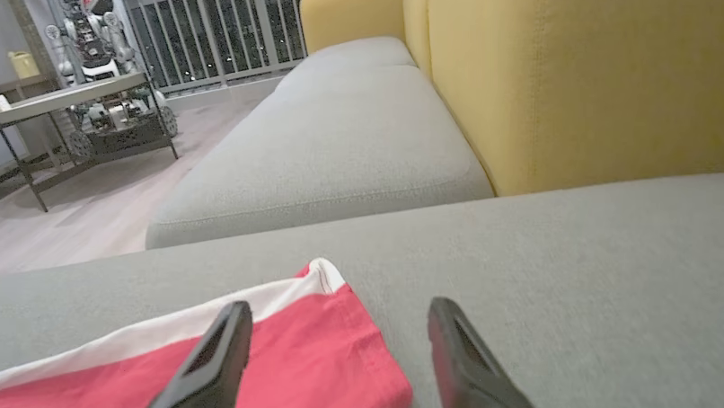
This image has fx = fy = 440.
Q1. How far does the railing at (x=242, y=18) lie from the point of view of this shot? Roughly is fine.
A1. 129 inches from the camera.

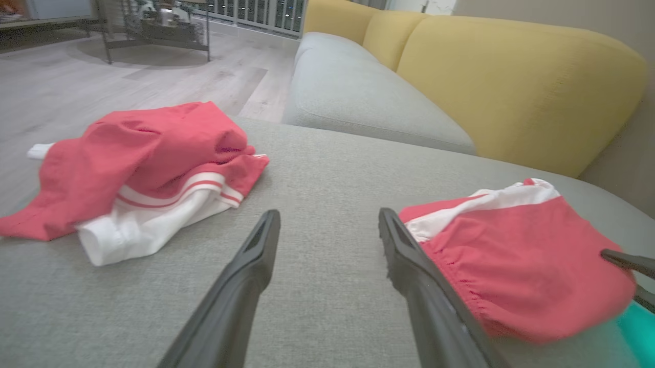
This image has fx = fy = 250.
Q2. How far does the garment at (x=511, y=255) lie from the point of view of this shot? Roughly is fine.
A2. 8 inches from the camera.

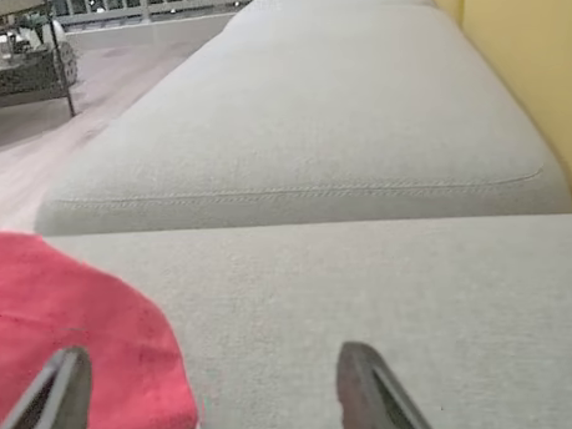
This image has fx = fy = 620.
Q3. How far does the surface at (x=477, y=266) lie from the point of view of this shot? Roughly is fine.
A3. 14 inches from the camera.

